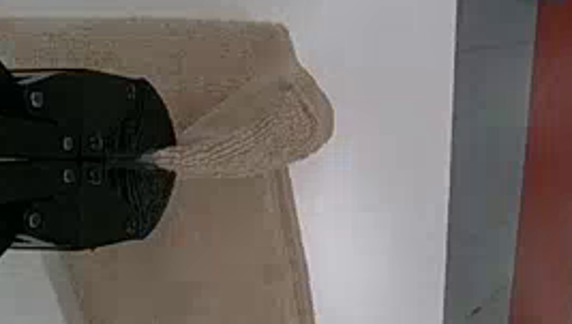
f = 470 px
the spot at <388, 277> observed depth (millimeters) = 490
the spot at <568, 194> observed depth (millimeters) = 2407
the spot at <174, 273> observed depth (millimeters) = 343
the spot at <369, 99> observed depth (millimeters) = 415
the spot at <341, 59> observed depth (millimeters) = 389
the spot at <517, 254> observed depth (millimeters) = 2249
